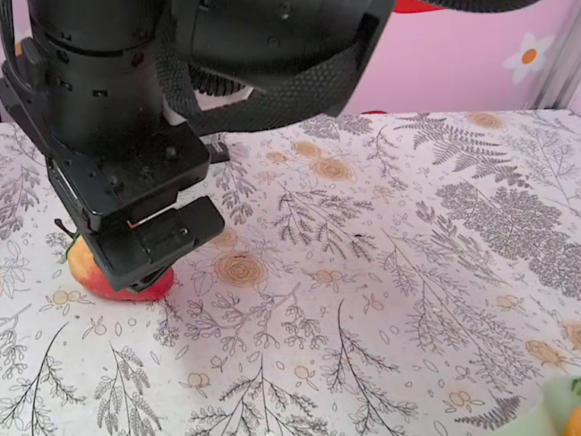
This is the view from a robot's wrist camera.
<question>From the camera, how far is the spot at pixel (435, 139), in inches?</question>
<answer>Roughly 25.0 in.</answer>
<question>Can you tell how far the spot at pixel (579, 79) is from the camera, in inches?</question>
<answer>Roughly 30.7 in.</answer>
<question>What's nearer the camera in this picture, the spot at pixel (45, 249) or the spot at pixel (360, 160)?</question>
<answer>The spot at pixel (45, 249).</answer>
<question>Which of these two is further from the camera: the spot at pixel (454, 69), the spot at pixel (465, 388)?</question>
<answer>The spot at pixel (454, 69).</answer>
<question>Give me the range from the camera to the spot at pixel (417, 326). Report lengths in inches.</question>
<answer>Roughly 15.6 in.</answer>
